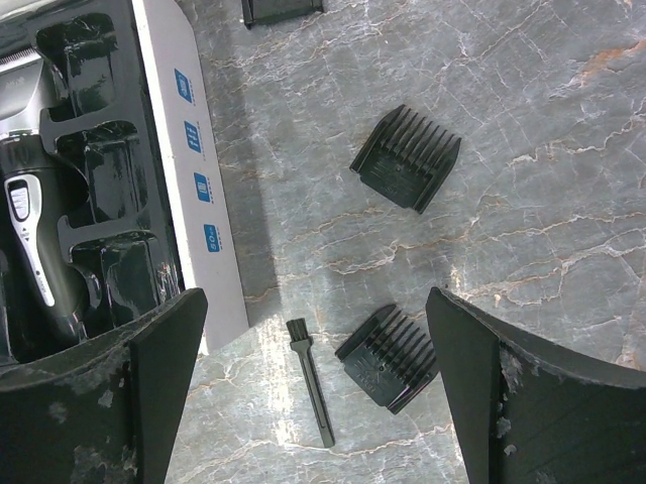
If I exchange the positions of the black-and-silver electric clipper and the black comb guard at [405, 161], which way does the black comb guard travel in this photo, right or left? left
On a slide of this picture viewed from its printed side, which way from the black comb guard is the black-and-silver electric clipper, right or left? left
